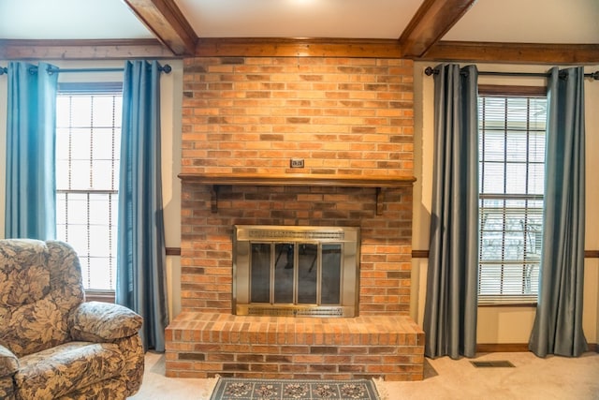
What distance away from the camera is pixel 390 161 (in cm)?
275

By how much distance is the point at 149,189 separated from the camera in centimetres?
284

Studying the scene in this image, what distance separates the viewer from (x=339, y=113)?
108 inches

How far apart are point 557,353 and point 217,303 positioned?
290cm

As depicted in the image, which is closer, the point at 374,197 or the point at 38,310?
the point at 38,310

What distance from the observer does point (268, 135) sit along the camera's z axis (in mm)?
2758

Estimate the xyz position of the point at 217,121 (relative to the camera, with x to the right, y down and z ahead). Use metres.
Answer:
(-0.67, -0.65, 2.76)

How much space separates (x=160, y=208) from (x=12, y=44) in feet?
6.20

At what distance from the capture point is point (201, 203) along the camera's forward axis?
9.23 ft

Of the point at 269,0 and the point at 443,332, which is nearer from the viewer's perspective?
the point at 269,0

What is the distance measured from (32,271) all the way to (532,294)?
3.88 metres

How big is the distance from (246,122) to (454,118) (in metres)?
1.71

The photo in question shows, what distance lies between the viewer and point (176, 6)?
224 cm

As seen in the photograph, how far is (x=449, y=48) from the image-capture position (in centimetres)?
281

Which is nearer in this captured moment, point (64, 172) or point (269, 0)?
point (269, 0)

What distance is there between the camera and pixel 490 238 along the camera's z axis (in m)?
3.00

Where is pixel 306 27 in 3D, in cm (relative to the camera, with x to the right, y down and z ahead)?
(5, -131, 255)

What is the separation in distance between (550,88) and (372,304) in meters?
2.38

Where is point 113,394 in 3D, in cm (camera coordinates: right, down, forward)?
(-106, 111, 192)

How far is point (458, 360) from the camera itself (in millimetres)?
2750

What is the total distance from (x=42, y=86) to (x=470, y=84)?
358 cm
